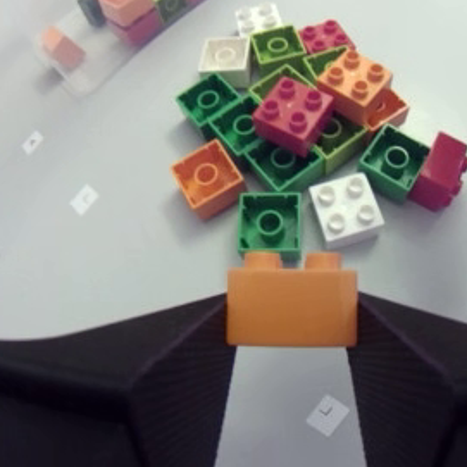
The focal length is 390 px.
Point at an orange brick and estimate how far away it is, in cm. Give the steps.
Location: (293, 298)
Edge pixels: (226, 298), (357, 298)
Size in the image = 357 - 226 = 131 px
True size ≈ 3.2 cm
Distance from the camera = focal length · true size / size in the image = 390 · 3.2 / 131 = 9.5 cm
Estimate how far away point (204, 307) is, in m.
0.08
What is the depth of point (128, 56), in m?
0.28
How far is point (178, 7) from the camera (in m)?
0.29
